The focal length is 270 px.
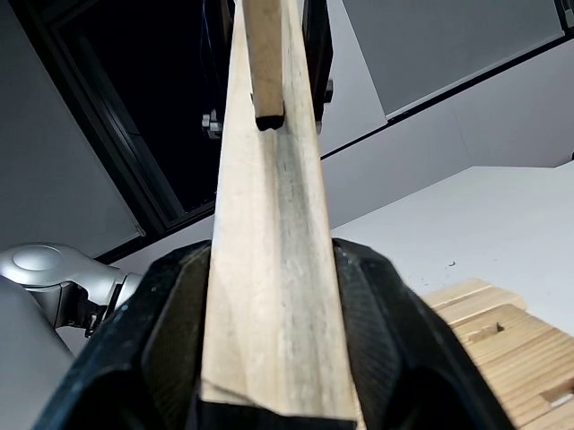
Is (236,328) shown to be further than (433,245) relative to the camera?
No

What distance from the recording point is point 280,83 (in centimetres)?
9.4

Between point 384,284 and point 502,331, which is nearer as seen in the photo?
point 384,284

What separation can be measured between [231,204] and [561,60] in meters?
1.877

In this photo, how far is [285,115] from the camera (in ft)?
0.340

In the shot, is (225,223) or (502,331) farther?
(502,331)

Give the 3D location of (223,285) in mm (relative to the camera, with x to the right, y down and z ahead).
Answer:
(-17, 16, 79)

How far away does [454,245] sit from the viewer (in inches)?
19.95

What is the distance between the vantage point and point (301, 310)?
7.4 centimetres

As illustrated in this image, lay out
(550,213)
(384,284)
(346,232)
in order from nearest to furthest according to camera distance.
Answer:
(384,284) → (550,213) → (346,232)

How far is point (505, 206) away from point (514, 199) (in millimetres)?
33

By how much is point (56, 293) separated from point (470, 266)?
0.550 m

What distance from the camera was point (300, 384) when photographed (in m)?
0.067

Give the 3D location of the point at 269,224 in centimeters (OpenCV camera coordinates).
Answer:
(-0.4, -0.2, 8.7)

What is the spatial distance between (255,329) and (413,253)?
0.549 metres

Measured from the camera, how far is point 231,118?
0.352 feet

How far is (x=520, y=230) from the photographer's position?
1.489ft

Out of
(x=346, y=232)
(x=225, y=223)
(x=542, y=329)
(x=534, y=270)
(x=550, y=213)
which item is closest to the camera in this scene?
(x=225, y=223)

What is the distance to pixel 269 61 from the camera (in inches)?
3.50

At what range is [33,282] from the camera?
26.6cm

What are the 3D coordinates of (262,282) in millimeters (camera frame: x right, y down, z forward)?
(-5, 15, 79)

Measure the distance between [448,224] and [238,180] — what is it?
61.7 centimetres
